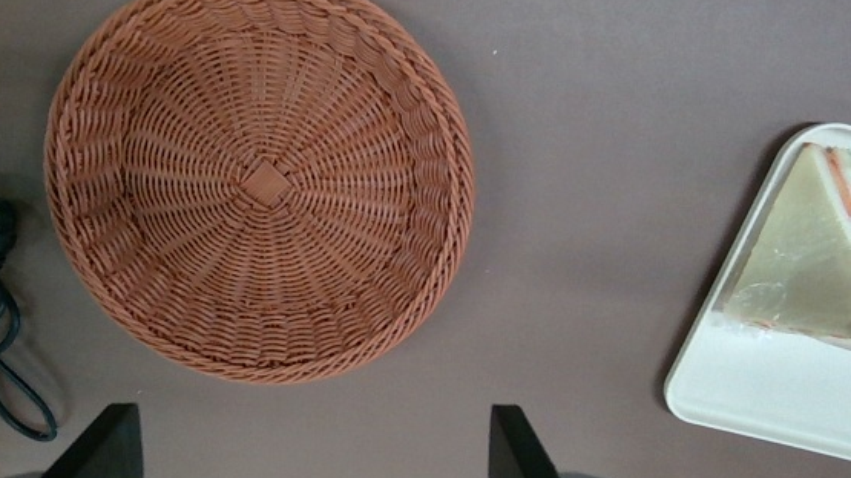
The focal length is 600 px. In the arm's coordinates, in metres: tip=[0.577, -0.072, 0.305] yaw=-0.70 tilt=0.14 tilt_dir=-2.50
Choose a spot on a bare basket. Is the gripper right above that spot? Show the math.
Bare basket: at (261, 173)
Where the gripper would land: (357, 179)
Offset right in the picture ≈ -0.073 m
Offset up in the picture ≈ 0.004 m
Picture right, in the arm's axes = (cos(yaw), sin(yaw)) = (cos(-0.70), sin(-0.70)) = (0.765, -0.644)
Picture up, in the arm's axes = (-sin(yaw), cos(yaw)) = (0.644, 0.765)
Move = offset right × picture right + offset up × picture up = -0.073 × (0.765, -0.644) + 0.004 × (0.644, 0.765) = (-0.053, 0.050) m
Target = tip + move = (0.577, -0.072) + (-0.053, 0.050) = (0.524, -0.022) m
Length of the move = √((-0.053)² + 0.050²) = 0.073 m
Lined up (within 0.02 m)? 0.073 ≥ 0.02, so no
